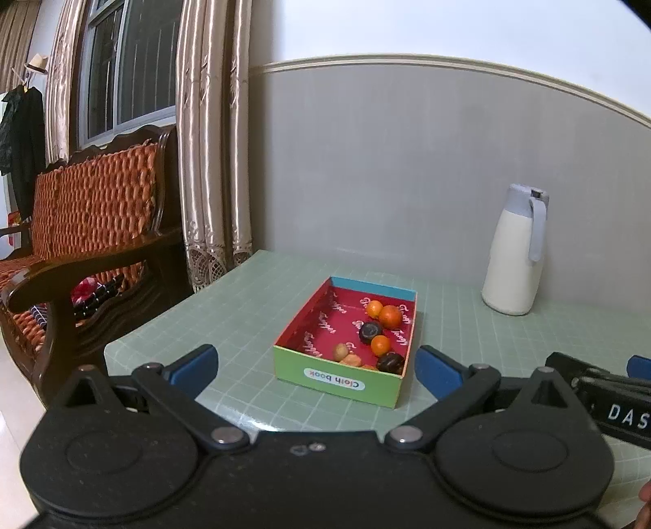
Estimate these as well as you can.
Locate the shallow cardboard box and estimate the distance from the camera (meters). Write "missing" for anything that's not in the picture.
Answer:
<340, 381>, 0.35m
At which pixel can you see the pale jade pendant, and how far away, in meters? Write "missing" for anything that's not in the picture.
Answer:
missing
